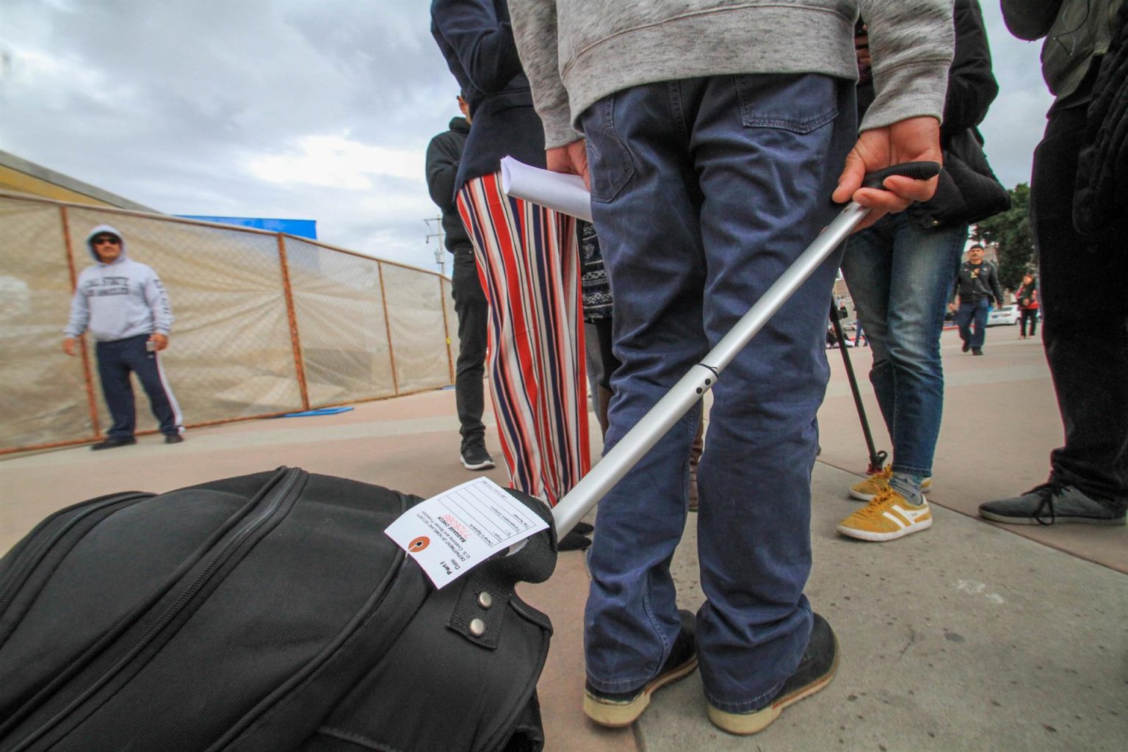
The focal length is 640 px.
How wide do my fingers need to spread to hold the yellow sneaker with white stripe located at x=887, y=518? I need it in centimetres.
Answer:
About 9.2 cm.
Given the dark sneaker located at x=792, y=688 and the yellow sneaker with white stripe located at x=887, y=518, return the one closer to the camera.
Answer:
The dark sneaker sits closer.
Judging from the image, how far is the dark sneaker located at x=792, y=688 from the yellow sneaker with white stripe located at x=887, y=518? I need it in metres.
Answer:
roughly 0.571 m
